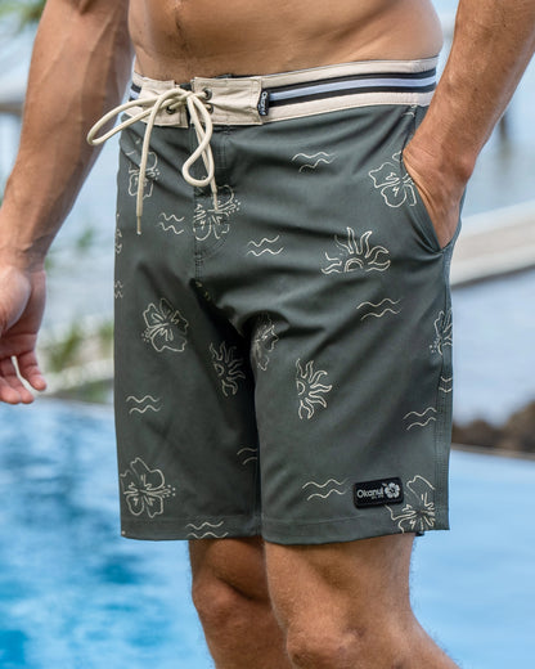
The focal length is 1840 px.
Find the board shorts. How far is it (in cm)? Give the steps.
Pixel: (281, 310)
Endpoints: (281, 75), (284, 542)
Apparent span = √((284 - 281)² + (542 - 75)²) = 467 px
Actual span ≈ 49.1 cm
Depth = focal length × actual span / apparent span = 1840 × 49.1 / 467 = 193.5 cm
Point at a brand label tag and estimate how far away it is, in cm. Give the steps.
Pixel: (378, 493)
Endpoints: (354, 495), (401, 489)
Apparent span = √((401 - 354)² + (495 - 489)²) = 47 px
Actual span ≈ 5.0 cm
Depth = focal length × actual span / apparent span = 1840 × 5.0 / 47 = 195.7 cm
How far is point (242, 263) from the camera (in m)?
1.942
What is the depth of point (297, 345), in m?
1.917
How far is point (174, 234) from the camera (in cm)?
200.2
